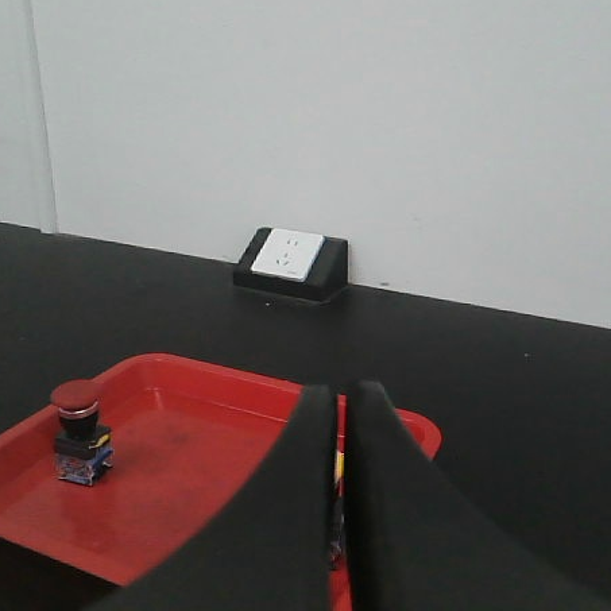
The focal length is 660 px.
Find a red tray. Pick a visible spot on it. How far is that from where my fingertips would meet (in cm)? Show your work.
Where the fingertips would meet: at (339, 432), depth ≈ 12.0 cm
Red tray: at (196, 422), depth ≈ 62.5 cm
Forward = object depth − fingertip depth = 62.5 − 12.0 = 50.5 cm
Right of the fingertips ≈ -13.4 cm
Down from the fingertips ≈ 11.6 cm
Total distance = √(forward² + right² + down²) = √(50.5² + (-13.4)² + 11.6²) = 53.5 cm
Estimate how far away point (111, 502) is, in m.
0.518
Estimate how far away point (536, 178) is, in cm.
84.9
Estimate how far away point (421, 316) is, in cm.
88.9
